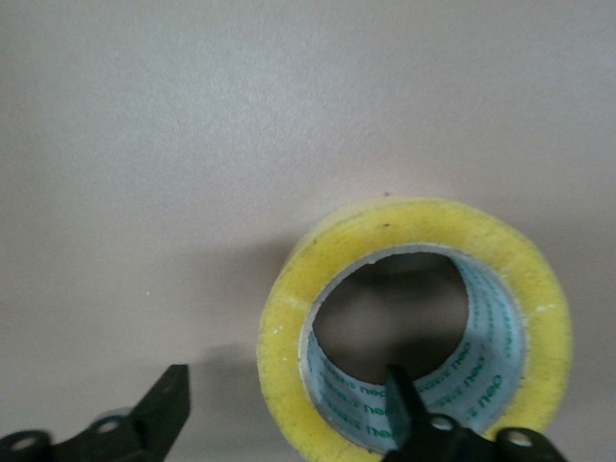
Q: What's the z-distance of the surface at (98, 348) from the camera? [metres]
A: 0.178 meters
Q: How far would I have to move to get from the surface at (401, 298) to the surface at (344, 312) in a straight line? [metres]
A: 0.027 meters
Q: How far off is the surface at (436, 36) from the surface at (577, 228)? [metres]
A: 0.106 meters
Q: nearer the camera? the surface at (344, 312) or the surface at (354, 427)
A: The surface at (354, 427)
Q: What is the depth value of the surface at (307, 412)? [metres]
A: 0.134 meters
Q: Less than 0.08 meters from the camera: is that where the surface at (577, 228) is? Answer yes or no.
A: No
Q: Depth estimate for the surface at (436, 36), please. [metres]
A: 0.157 meters
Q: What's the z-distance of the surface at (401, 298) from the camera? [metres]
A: 0.172 meters
